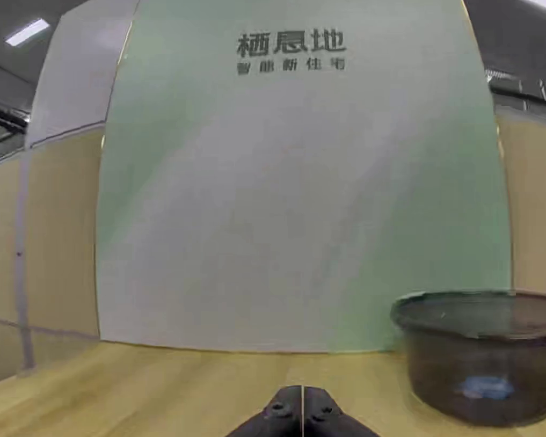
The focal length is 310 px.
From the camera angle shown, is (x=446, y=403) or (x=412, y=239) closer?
(x=446, y=403)

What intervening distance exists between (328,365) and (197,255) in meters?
0.405

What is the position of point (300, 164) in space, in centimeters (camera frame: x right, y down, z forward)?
(6.4, -13.2, 73.0)

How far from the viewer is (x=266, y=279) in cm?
70.4

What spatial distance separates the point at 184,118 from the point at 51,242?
1.933 feet

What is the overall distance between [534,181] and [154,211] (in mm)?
1061

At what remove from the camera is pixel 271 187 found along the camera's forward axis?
2.405 feet

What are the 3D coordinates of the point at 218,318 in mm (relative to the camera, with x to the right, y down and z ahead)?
(-136, 239, 711)

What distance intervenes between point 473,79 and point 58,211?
4.304ft

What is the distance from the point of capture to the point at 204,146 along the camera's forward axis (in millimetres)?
778

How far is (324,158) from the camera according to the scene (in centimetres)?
72.3

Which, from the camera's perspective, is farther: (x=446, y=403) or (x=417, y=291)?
(x=417, y=291)

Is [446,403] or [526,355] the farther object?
[446,403]

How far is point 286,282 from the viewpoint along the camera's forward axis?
0.695 metres

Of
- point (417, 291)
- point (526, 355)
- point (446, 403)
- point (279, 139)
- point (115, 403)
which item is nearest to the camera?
point (526, 355)

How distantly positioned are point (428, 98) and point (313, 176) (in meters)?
0.380

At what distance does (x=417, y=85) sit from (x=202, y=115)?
579mm

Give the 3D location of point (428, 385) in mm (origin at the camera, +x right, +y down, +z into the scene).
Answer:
(230, 244, 365)

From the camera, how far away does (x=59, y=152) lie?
88.1cm

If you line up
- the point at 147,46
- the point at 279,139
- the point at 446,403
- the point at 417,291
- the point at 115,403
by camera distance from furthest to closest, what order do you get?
the point at 147,46
the point at 279,139
the point at 417,291
the point at 115,403
the point at 446,403

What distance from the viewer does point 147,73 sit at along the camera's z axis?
0.851 metres

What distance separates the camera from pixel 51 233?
844mm

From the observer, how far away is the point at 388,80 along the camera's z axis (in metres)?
0.729
